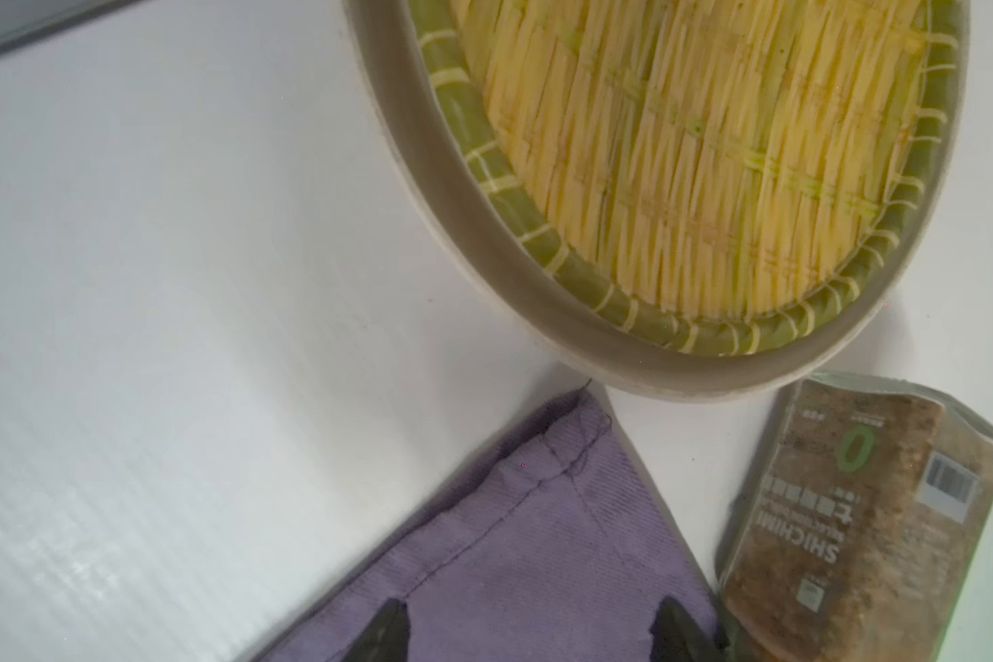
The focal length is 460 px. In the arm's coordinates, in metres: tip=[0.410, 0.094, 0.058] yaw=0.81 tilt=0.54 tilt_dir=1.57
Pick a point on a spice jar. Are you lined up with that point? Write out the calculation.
Spice jar: at (870, 498)
Where the gripper would land: (470, 526)
Gap right in the image ≈ 0.109 m
Gap up in the image ≈ 0.007 m
Image right, in the arm's axes = (cos(yaw), sin(yaw)) = (cos(0.81), sin(0.81)) = (0.689, 0.724)
Image up, in the arm's axes = (-sin(yaw), cos(yaw)) = (-0.724, 0.689)
Move = gap right * image right + gap up * image up = 0.109 * (0.689, 0.724) + 0.007 * (-0.724, 0.689) = (0.070, 0.084) m
Goal = tip + move = (0.410, 0.094) + (0.070, 0.084) = (0.480, 0.178) m
Length of the move = sqrt(0.070^2 + 0.084^2) = 0.109 m
Lined up (within 0.02 m)? 0.109 >= 0.02, so no
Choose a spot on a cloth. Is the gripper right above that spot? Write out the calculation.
Cloth: at (533, 569)
Where the gripper would land: (470, 526)
Gap right in the image ≈ 0.020 m
Gap up in the image ≈ -0.017 m
Image right, in the arm's axes = (cos(yaw), sin(yaw)) = (cos(0.81), sin(0.81)) = (0.689, 0.724)
Image up, in the arm's axes = (-sin(yaw), cos(yaw)) = (-0.724, 0.689)
Move = gap right * image right + gap up * image up = 0.020 * (0.689, 0.724) + (-0.017) * (-0.724, 0.689) = (0.026, 0.003) m
Goal = tip + move = (0.410, 0.094) + (0.026, 0.003) = (0.436, 0.097) m
Length of the move = sqrt(0.026^2 + 0.003^2) = 0.026 m
Lined up (within 0.02 m)? 0.026 >= 0.02, so no
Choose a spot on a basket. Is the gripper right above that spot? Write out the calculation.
Basket: at (704, 160)
Where the gripper would land: (470, 526)
Gap right in the image ≈ 0.069 m
Gap up in the image ≈ 0.100 m
Image right, in the arm's axes = (cos(yaw), sin(yaw)) = (cos(0.81), sin(0.81)) = (0.689, 0.724)
Image up, in the arm's axes = (-sin(yaw), cos(yaw)) = (-0.724, 0.689)
Move = gap right * image right + gap up * image up = 0.069 * (0.689, 0.724) + 0.100 * (-0.724, 0.689) = (-0.025, 0.119) m
Goal = tip + move = (0.410, 0.094) + (-0.025, 0.119) = (0.385, 0.213) m
Length of the move = sqrt((-0.025)^2 + 0.119^2) = 0.122 m
Lined up (within 0.02 m)? 0.122 >= 0.02, so no
